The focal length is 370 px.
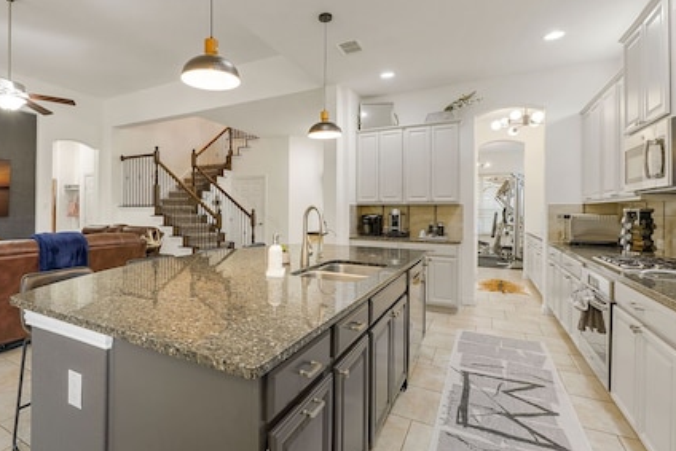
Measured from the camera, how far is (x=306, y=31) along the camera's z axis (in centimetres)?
350

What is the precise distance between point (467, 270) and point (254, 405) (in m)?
5.01

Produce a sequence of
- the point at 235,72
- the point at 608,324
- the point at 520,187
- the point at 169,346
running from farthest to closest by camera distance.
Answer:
the point at 520,187 > the point at 608,324 > the point at 235,72 > the point at 169,346

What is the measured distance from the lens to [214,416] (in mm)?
1014

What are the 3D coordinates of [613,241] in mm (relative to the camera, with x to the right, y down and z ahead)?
(2717, 145, 4362)

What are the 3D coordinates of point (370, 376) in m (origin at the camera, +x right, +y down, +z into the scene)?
(0.13, 0.74, 1.89)

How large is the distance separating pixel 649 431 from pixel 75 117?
27.7ft

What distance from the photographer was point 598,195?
14.4 feet

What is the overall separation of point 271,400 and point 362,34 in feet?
11.9

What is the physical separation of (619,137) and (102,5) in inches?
209

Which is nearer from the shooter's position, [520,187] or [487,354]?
[487,354]

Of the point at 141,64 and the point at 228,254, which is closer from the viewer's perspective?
the point at 228,254

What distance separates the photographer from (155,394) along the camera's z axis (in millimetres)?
1091

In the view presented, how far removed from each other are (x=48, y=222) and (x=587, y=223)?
7967mm

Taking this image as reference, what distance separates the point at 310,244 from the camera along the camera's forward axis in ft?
9.03

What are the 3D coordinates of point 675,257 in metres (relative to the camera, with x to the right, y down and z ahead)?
(2.62, 0.24, 3.52)

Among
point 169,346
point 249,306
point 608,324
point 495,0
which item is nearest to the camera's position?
point 169,346

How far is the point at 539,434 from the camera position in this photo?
251cm

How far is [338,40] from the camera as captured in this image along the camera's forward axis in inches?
148

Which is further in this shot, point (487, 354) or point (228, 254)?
point (487, 354)

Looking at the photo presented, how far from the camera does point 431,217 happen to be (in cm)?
584

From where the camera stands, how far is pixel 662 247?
12.2ft

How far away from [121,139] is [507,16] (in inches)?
277
